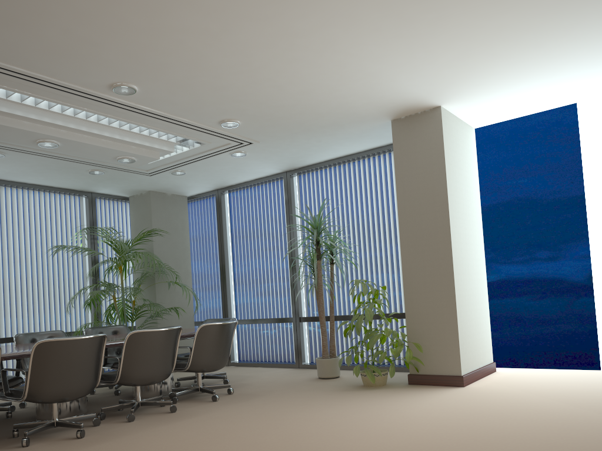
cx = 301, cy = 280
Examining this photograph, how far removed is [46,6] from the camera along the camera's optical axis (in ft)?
11.1

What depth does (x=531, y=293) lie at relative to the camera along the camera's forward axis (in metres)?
29.6

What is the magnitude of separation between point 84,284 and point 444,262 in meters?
5.81

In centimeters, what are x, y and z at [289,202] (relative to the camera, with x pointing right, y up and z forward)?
(-18, 120, 798)

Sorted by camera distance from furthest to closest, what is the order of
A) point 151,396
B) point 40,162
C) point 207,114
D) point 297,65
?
point 40,162
point 151,396
point 207,114
point 297,65

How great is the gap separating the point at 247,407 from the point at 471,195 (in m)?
3.59

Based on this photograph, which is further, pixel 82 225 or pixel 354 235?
pixel 82 225

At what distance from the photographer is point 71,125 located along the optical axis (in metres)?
5.28

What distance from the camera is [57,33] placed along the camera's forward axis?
3700 millimetres

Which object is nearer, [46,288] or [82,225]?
[46,288]

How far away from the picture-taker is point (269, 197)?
8.43m

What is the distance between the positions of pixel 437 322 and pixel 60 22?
173 inches

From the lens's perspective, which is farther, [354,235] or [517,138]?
[517,138]

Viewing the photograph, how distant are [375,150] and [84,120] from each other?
3673 millimetres

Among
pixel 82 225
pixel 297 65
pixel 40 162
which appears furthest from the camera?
pixel 82 225

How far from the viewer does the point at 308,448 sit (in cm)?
359

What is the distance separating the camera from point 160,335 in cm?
495

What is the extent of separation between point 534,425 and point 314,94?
139 inches

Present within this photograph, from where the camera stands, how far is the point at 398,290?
6.98 metres

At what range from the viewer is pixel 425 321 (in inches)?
227

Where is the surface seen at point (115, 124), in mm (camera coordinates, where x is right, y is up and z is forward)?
(-2016, 1702, 5636)

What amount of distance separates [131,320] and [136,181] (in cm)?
215

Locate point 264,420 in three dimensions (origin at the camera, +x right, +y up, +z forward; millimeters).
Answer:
(-321, -1227, 4533)
